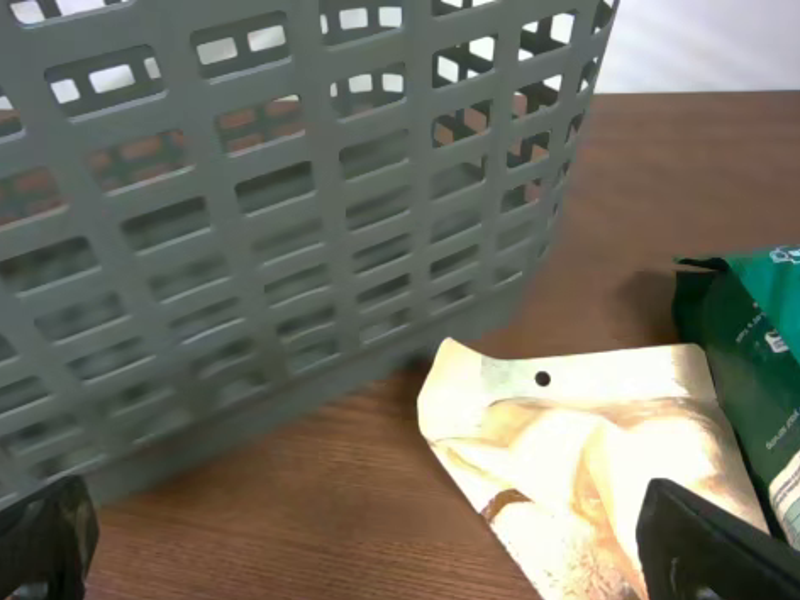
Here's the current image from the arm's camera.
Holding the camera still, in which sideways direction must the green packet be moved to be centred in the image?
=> Left
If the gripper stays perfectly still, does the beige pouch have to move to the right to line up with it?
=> Nope
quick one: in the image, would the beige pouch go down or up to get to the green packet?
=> Up
